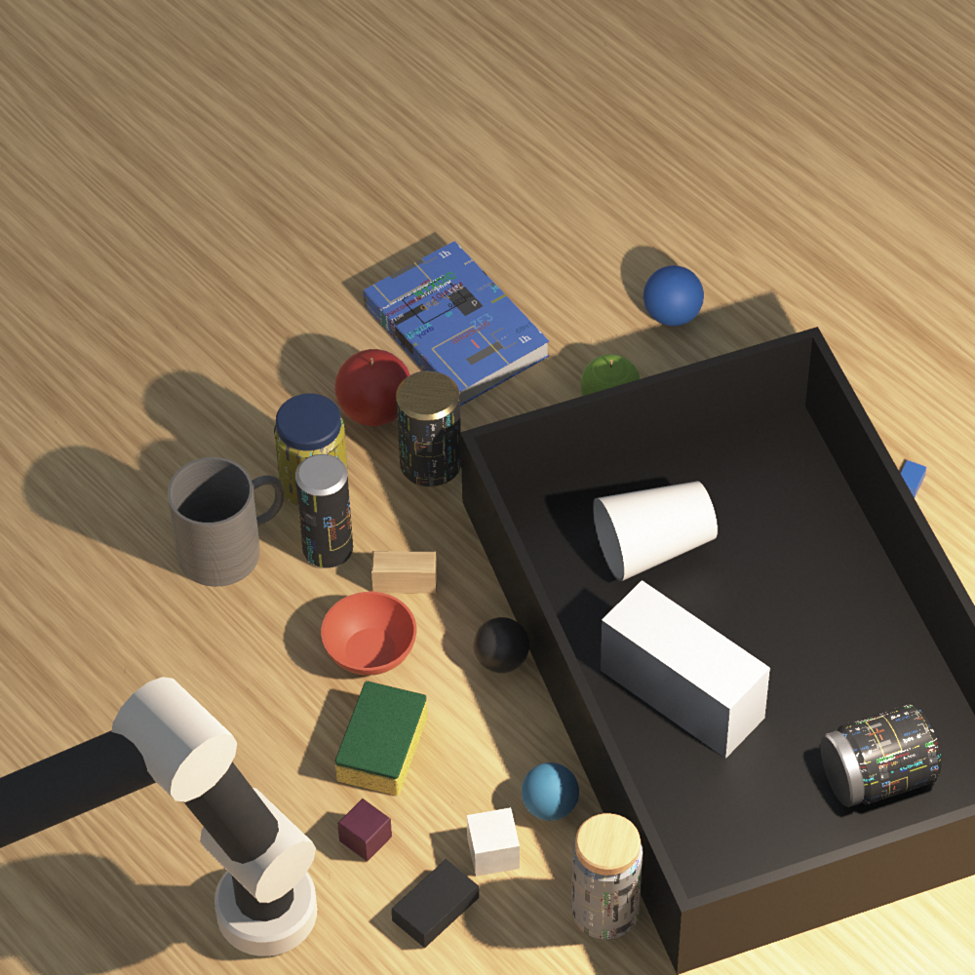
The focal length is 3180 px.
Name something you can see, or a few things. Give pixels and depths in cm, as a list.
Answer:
- jar [606, 877]: 295.0 cm
- ball [501, 644]: 318.9 cm

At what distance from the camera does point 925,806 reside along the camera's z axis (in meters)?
3.126

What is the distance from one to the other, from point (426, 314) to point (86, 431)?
1.287ft

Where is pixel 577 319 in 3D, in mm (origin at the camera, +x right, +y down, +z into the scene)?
(100, -186, 3513)

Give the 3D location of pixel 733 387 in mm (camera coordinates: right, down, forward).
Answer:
(260, -106, 3358)

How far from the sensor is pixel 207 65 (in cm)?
375.7

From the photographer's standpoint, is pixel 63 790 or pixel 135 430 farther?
pixel 135 430

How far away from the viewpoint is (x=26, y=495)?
3375mm

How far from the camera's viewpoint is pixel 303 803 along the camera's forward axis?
123.64 inches

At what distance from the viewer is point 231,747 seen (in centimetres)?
272.4

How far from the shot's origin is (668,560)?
3.310m

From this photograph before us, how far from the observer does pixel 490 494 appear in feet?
10.558

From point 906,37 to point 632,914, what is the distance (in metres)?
1.253

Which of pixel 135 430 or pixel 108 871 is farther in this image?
pixel 135 430

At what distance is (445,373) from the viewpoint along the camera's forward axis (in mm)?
3435

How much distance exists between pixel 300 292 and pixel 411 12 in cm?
45.5

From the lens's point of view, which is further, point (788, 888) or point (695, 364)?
point (695, 364)

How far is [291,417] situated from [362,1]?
0.739 meters
